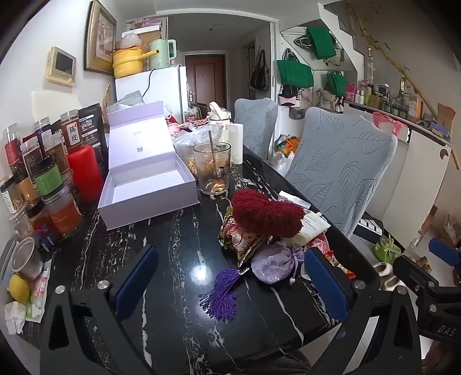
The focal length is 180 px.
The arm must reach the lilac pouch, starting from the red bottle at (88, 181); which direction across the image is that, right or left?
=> right
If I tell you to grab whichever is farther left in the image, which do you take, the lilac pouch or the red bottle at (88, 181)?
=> the red bottle
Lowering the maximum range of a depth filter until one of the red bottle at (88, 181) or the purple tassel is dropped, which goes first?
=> the red bottle
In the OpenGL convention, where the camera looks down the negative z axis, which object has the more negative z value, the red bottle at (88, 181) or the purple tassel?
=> the red bottle
